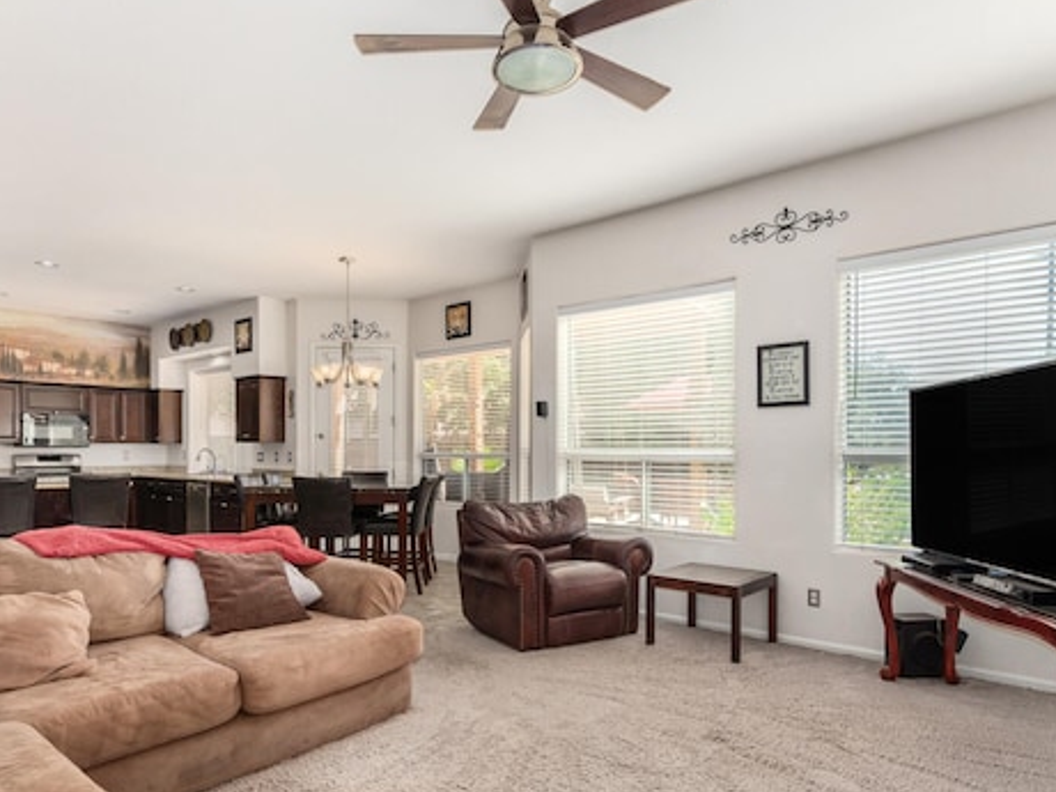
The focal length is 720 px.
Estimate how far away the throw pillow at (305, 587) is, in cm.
324.4
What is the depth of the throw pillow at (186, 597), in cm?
296.1
